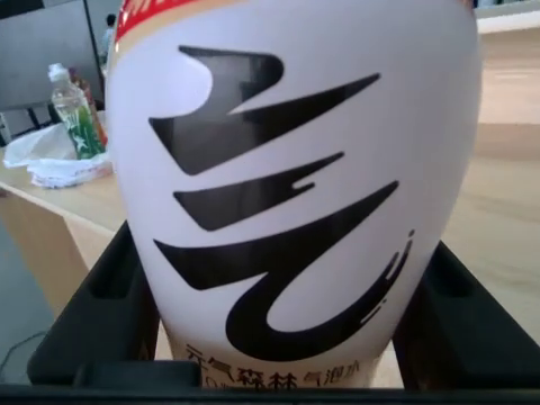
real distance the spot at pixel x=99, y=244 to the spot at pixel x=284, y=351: 60.4 centimetres
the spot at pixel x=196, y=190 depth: 6.1 centimetres
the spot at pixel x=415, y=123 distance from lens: 5.9 centimetres
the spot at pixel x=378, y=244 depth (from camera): 6.7 centimetres
